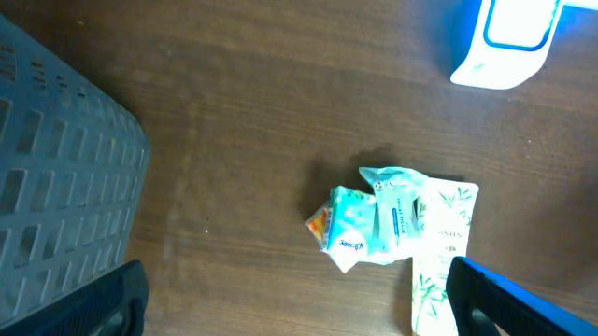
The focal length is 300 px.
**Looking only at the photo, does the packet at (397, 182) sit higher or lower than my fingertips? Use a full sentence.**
The packet at (397, 182) is higher in the photo.

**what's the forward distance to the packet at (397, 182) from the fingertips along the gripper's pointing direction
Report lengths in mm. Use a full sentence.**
The forward offset of the packet at (397, 182) from the gripper's fingertips along the gripper's pointing direction is 241 millimeters.

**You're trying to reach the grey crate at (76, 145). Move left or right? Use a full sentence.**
Relative to my fingers, the grey crate at (76, 145) is on my left.

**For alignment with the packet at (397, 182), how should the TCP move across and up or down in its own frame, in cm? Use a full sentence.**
In gripper coordinates, pointing the fingers straight at the packet at (397, 182) calls for a shift of 11.5 centimeters to the right and 9.9 centimeters down.

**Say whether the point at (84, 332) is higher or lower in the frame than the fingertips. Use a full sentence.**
The point at (84, 332) is lower in the frame.

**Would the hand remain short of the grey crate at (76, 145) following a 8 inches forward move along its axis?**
no

